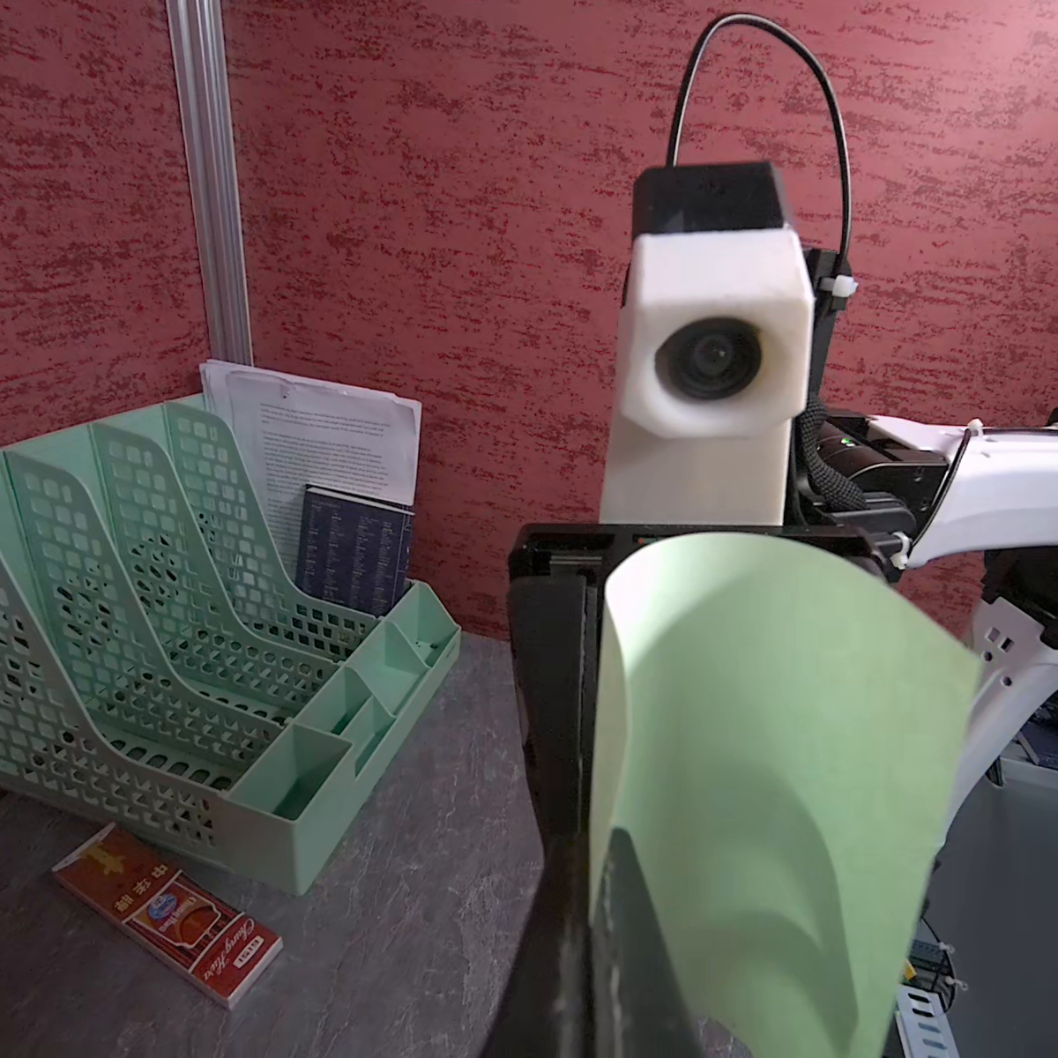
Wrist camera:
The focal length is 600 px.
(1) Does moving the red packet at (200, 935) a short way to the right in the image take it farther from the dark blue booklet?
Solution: no
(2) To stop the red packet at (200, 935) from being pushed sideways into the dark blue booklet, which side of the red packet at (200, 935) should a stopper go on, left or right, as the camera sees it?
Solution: right
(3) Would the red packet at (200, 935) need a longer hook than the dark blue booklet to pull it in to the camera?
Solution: no
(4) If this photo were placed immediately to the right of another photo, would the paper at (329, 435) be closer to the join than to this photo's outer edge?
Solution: yes
